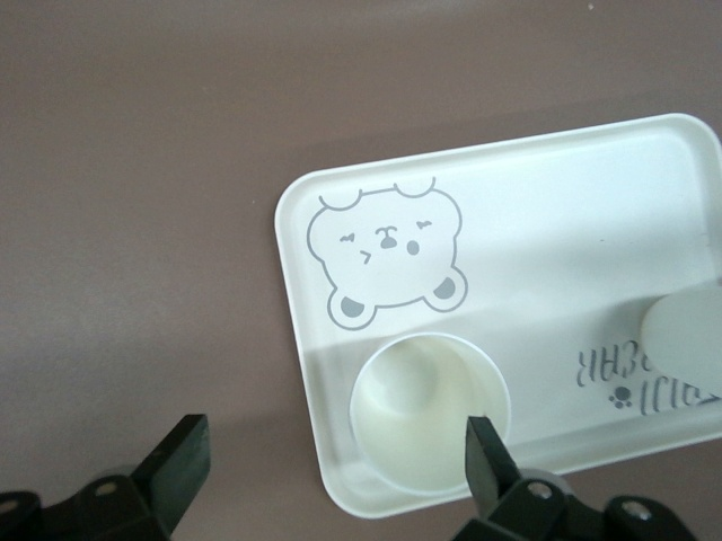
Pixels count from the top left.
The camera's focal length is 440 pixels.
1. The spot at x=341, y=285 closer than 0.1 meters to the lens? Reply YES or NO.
NO
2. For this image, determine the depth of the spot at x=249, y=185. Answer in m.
approx. 0.285 meters
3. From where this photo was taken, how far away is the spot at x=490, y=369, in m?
approx. 0.288 meters
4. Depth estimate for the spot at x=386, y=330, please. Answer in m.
approx. 0.286 meters
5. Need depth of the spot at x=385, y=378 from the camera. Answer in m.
approx. 0.283 meters
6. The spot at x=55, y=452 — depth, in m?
approx. 0.270 meters
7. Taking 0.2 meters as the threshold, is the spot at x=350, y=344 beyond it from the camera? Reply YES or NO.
YES
